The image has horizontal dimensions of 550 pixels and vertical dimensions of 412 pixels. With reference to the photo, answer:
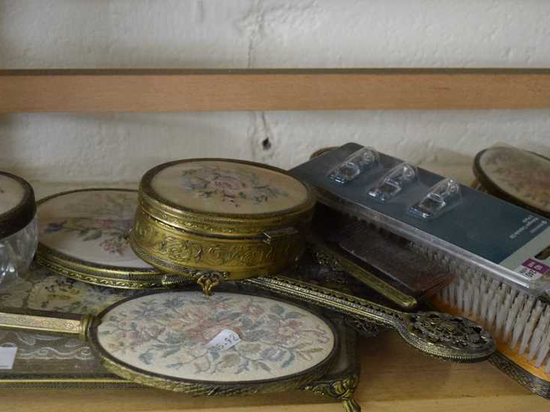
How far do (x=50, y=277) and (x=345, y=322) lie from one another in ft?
0.74

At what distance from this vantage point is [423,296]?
627mm

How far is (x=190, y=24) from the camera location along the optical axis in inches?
34.1

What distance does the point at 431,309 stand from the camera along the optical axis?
0.64 metres

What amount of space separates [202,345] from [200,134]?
1.23 feet

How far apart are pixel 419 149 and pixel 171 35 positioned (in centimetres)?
28

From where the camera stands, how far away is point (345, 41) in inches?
35.0

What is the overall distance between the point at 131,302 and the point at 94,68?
0.31 meters

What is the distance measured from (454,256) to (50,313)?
281 millimetres

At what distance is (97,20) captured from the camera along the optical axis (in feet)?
2.81

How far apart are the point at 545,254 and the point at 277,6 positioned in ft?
1.26

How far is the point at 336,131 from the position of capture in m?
0.93

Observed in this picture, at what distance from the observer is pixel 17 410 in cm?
56

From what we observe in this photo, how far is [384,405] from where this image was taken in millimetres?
573

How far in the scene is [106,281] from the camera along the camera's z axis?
0.66m

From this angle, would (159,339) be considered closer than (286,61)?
Yes

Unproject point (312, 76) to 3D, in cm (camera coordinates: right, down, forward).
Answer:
(3, -11, 77)

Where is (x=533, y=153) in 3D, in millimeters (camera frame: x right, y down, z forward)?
(247, -50, 853)

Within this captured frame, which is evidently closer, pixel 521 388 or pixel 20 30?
pixel 521 388

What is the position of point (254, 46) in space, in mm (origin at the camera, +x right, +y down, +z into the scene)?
(-20, -155, 880)

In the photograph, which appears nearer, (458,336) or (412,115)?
(458,336)
